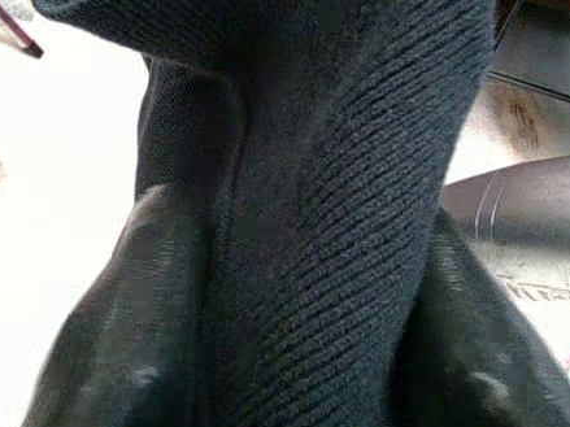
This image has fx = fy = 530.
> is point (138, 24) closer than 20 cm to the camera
yes
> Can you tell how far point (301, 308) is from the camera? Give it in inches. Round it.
2 in
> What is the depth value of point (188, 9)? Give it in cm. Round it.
7 cm
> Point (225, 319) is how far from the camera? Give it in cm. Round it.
7 cm
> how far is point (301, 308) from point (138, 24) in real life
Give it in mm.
43 mm
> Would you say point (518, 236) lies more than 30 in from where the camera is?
no
